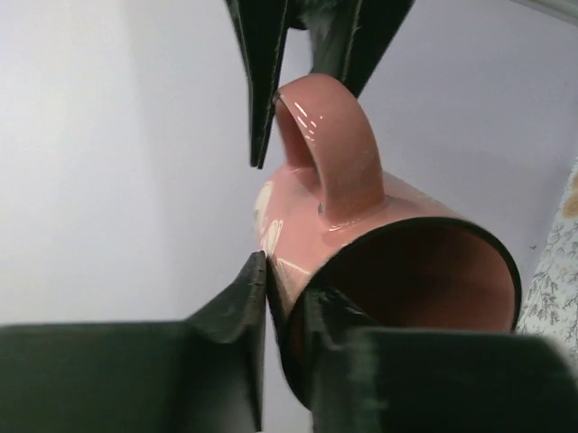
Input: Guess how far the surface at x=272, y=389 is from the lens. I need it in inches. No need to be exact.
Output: I'd say 19 inches.
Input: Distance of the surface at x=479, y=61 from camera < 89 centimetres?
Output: yes
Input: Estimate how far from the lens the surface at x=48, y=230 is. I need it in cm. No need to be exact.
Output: 49 centimetres or so.
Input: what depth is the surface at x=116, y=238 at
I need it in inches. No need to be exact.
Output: It's about 19 inches away.
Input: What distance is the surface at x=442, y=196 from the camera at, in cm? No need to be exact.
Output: Its depth is about 51 centimetres.
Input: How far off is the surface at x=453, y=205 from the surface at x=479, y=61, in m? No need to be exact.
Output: Around 0.23 metres, point to point.
